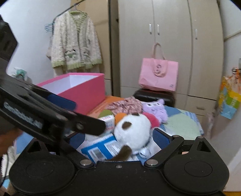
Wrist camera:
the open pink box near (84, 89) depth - 0.337 metres
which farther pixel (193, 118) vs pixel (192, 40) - pixel (192, 40)
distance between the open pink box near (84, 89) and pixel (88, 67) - 0.904 metres
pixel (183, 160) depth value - 0.052 metres
